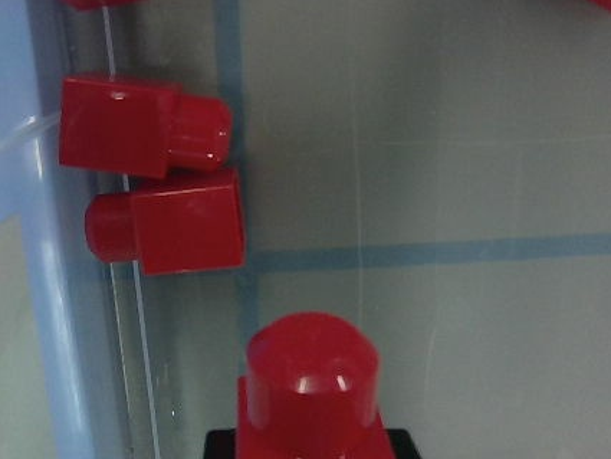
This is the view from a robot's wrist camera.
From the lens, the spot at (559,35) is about 25.3 cm away.
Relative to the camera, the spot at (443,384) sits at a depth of 29.4 cm.
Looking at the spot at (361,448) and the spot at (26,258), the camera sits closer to the spot at (361,448).
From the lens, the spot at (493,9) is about 24.7 cm away.
